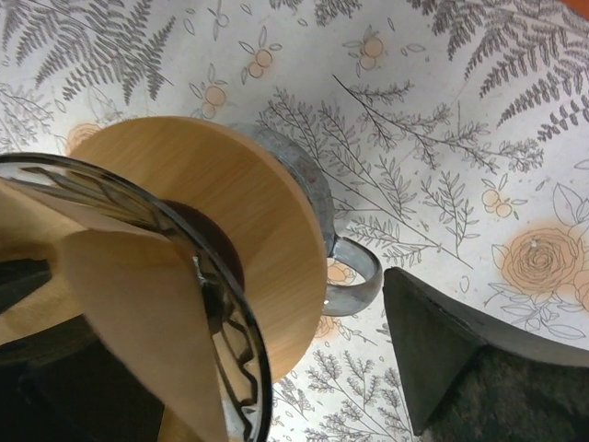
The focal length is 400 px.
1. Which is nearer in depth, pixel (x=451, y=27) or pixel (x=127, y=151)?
Pixel (x=127, y=151) is in front.
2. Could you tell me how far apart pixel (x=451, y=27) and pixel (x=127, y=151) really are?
About 17.0cm, straight-line.
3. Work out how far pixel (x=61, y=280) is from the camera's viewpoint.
Somewhere near 12.8cm.
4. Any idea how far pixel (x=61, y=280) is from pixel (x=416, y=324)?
Looks like 11.2cm.
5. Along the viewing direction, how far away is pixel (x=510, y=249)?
23.0cm from the camera.
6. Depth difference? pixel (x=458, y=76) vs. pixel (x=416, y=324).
Just about 9.9cm.
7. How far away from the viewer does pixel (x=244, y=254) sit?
Depth: 14.3cm.
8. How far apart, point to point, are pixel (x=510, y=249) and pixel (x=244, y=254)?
About 16.7cm apart.
